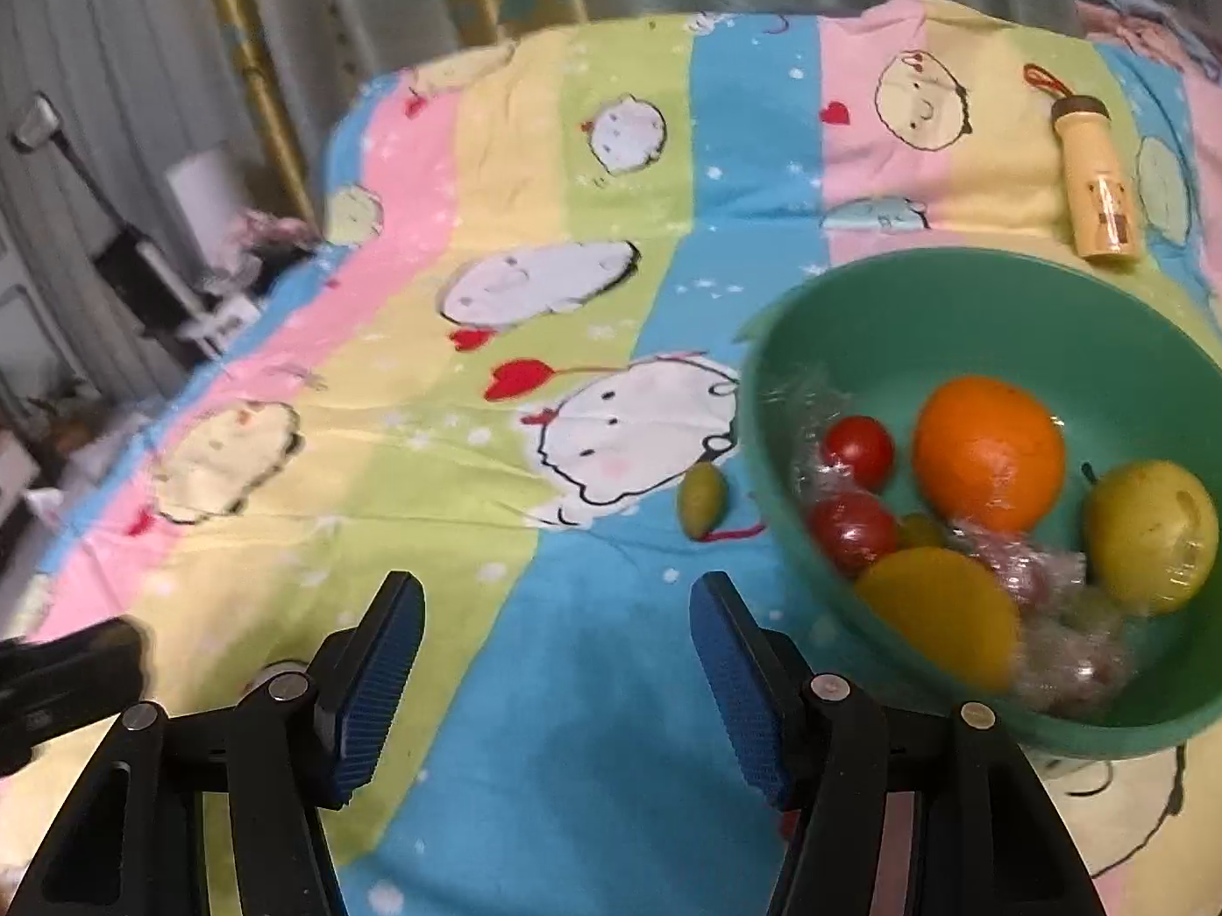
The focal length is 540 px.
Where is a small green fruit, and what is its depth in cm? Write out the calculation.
Pixel: (702, 500)
Edge pixels: (702, 461), (702, 539)
Apparent size = 539 - 461 = 78 px
True size ≈ 3.1 cm
Depth = focal length * true size / apparent size = 540 * 3.1 / 78 = 21.5 cm
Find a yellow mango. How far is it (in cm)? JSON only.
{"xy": [941, 614], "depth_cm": 10.4}
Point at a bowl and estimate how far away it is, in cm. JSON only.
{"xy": [981, 298], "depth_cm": 17.2}
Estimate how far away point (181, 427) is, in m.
0.390
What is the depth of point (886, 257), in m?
0.179
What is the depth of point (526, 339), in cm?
35.1
